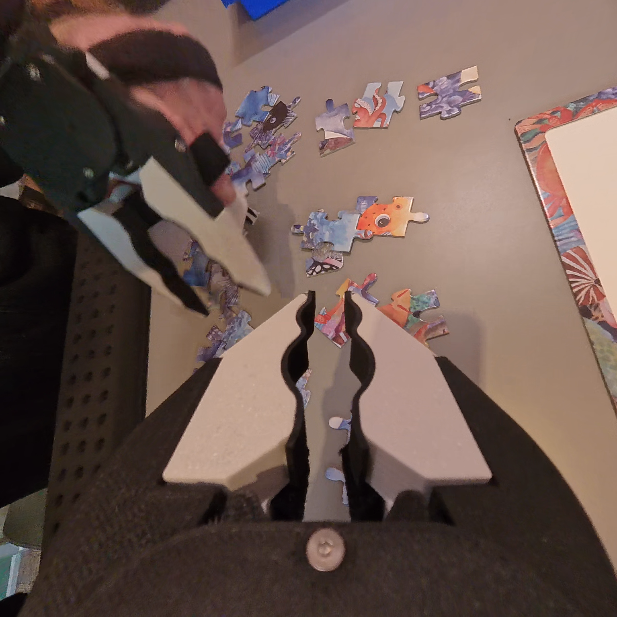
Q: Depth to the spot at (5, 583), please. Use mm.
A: 1416 mm
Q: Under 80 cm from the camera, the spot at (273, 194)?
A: Yes
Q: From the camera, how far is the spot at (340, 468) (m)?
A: 0.220 m
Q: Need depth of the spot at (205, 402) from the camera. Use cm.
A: 8.0 cm
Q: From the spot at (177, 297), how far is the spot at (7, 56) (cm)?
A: 13.8 cm
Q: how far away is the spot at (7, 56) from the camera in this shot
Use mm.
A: 154 mm
